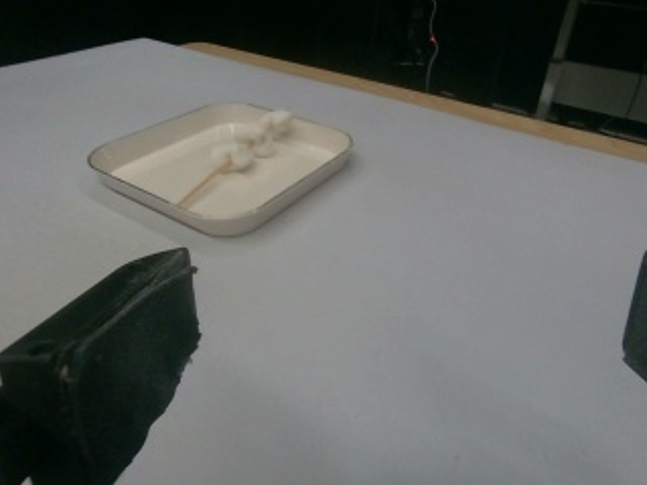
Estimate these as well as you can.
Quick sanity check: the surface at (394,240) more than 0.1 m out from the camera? Yes
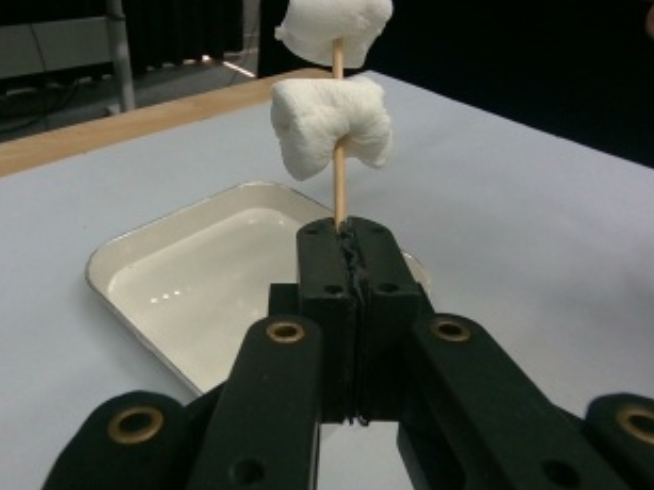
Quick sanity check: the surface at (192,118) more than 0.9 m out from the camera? No
